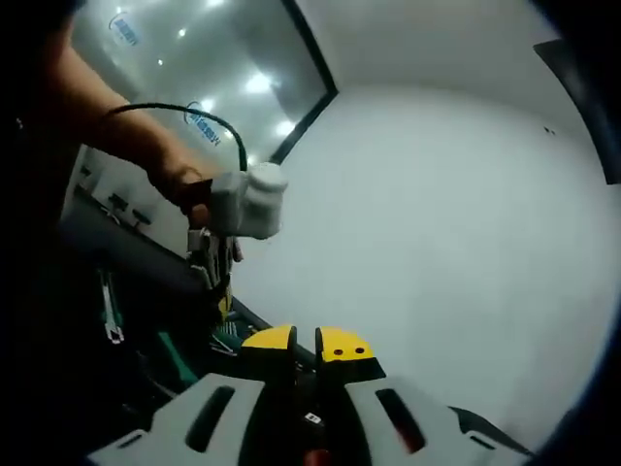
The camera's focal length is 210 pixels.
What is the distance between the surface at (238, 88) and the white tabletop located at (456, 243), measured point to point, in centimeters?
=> It's about 112.0 centimeters.
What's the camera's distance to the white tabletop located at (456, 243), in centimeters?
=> Roughly 54.2 centimeters from the viewpoint.
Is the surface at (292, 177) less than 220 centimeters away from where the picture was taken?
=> yes
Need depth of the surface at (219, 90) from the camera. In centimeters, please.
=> It's roughly 70.2 centimeters from the lens.
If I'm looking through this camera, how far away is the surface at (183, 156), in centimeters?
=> The depth is 17.8 centimeters.
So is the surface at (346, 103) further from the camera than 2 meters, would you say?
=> no
